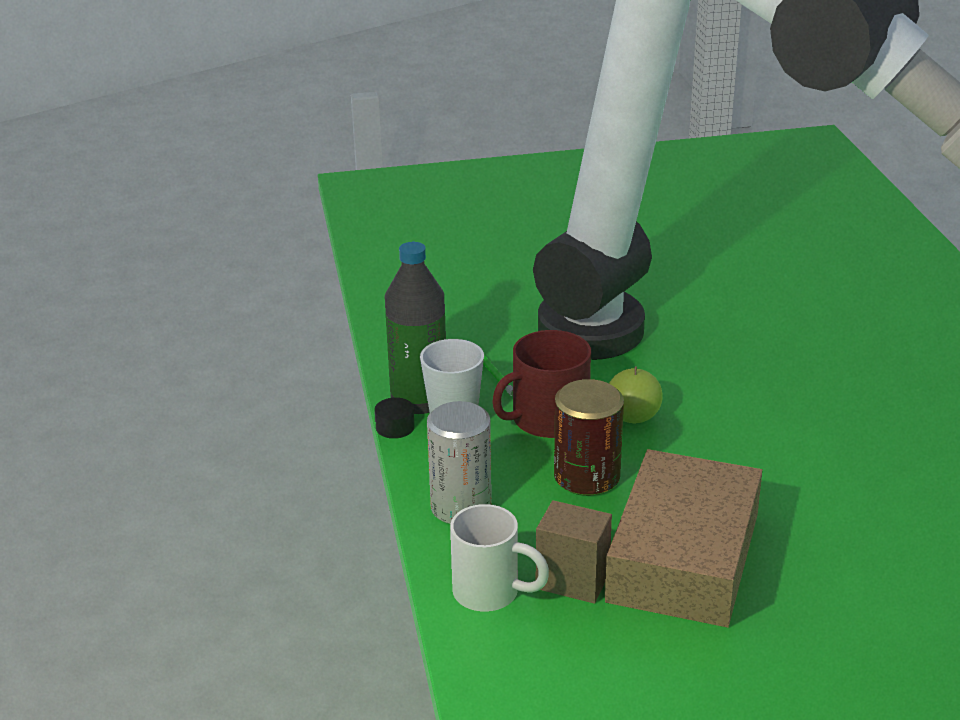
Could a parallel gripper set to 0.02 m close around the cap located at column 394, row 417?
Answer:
No
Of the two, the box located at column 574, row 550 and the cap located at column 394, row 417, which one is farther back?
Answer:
The cap
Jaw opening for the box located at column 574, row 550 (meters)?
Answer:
About 0.07 m
